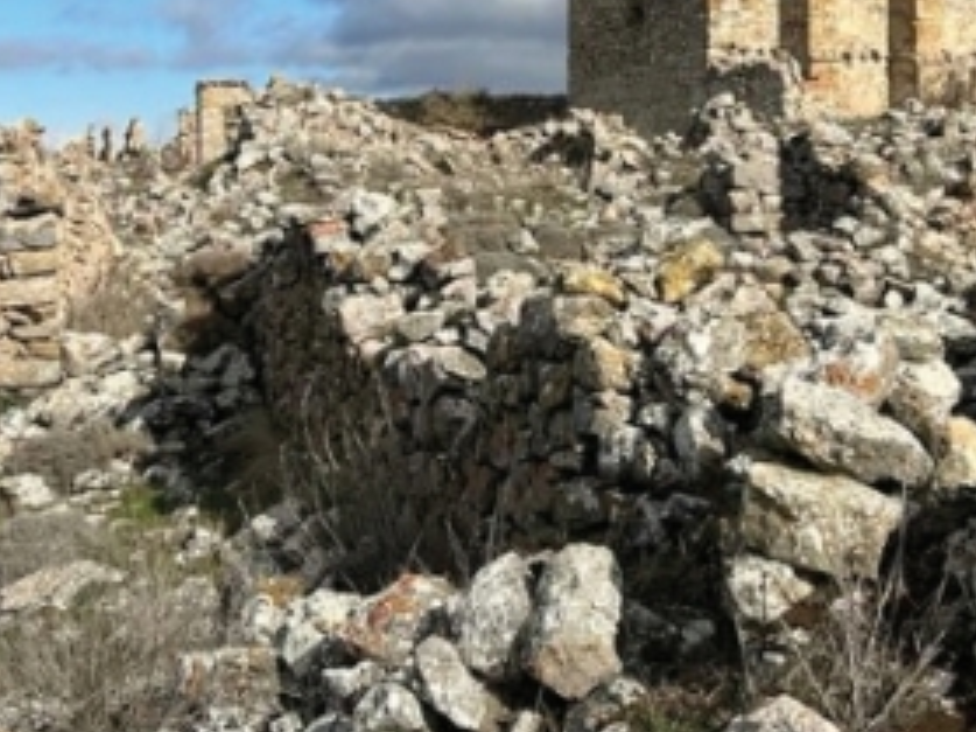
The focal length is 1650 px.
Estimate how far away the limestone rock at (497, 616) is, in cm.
502.7
